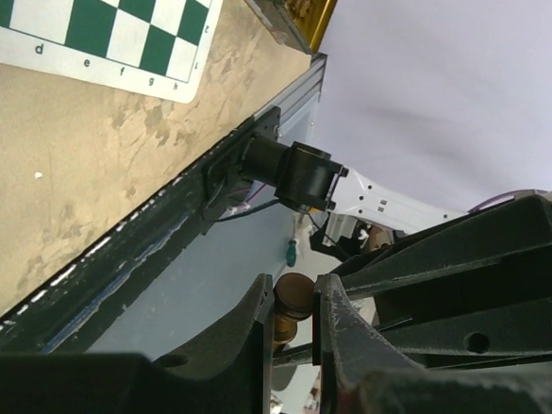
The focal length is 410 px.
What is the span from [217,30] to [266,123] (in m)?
0.199

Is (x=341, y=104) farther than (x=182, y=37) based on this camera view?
Yes

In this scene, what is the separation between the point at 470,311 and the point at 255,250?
26.92 inches

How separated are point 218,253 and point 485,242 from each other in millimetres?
535

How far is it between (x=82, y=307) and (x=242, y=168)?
269 millimetres

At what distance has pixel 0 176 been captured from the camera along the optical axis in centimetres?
28.7

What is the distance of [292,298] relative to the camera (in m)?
0.130

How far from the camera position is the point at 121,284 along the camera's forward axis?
44.8cm

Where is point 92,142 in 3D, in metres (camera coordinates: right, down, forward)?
(-0.146, -0.052, 0.346)

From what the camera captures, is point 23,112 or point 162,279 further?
point 162,279

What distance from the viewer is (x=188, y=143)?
474 millimetres

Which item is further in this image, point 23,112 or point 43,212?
point 43,212

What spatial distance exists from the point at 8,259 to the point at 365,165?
2.222ft

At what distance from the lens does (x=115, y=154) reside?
1.231 feet

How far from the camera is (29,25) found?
0.263 meters

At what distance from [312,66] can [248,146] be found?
0.873 ft

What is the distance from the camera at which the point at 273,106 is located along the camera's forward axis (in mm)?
646

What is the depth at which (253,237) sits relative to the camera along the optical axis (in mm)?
791

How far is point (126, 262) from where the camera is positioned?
1.472 ft

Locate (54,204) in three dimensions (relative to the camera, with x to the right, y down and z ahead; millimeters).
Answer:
(-171, -2, 336)

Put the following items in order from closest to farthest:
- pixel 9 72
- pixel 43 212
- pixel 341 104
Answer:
pixel 9 72
pixel 43 212
pixel 341 104

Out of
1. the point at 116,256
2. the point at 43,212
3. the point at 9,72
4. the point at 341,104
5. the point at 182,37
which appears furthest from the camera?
the point at 341,104

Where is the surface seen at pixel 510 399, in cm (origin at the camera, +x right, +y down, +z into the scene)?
(1.8, 1.5, 2.9)
